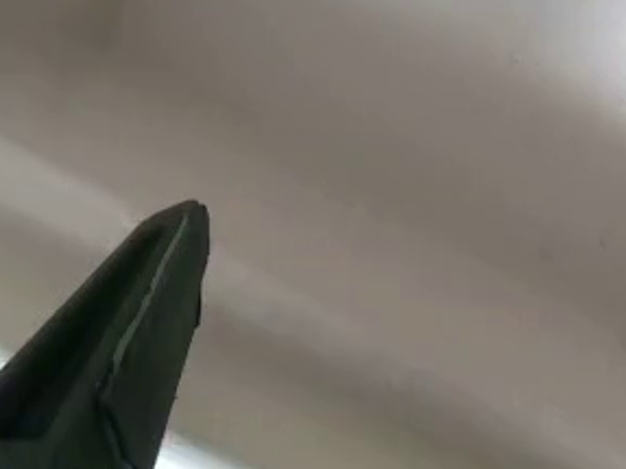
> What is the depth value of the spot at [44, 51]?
approximately 25.7 cm
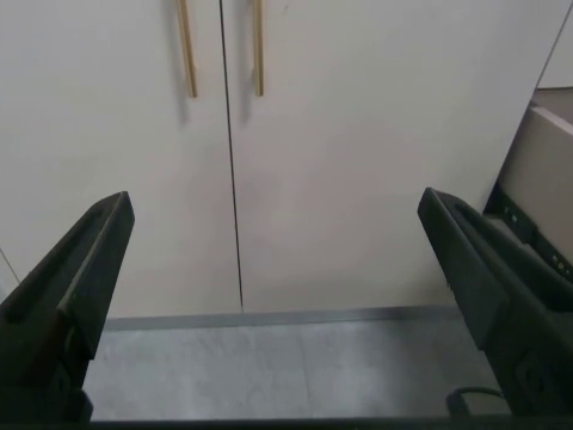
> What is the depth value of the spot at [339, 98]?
approximately 50.8 cm
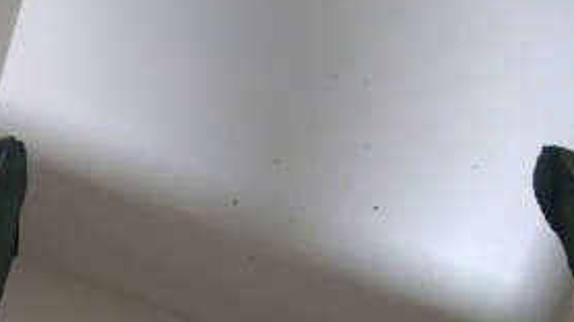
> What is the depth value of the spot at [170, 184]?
approximately 35.6 cm
